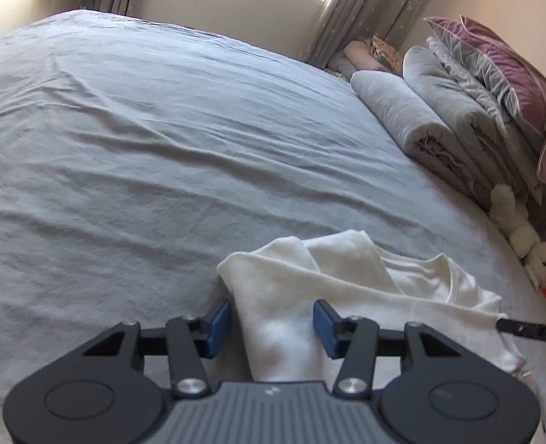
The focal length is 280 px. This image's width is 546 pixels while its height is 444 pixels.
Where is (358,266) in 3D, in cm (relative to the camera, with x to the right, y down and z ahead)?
(6.9, 3.5, 21.4)

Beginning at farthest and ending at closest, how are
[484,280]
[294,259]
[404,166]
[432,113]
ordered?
[432,113] → [404,166] → [484,280] → [294,259]

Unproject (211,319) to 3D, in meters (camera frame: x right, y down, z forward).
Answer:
(-0.025, 0.040, 0.107)

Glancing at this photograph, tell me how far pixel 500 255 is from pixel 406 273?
405 millimetres

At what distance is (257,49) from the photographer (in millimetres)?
983

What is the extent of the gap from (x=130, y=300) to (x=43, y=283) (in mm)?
58

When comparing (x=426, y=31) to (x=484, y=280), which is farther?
(x=426, y=31)

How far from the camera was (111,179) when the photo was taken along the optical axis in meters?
0.195

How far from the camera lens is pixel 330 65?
1.863 metres

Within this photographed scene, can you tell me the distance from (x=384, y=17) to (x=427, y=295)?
7.735 feet

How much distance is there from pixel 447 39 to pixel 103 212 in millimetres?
1071

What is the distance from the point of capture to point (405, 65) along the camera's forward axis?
0.844 meters

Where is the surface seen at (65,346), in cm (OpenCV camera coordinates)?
(-10.7, 6.2, 10.1)

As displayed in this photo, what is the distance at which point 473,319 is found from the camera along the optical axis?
0.764 ft

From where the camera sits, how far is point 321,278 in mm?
179

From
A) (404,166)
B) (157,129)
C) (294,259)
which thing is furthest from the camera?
(404,166)

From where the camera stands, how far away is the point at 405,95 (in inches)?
27.20

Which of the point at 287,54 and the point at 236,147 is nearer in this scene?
the point at 236,147

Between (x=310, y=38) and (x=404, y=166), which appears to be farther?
(x=310, y=38)

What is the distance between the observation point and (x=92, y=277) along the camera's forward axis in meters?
0.136

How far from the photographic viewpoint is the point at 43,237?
0.443 ft

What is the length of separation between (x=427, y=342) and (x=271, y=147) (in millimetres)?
294
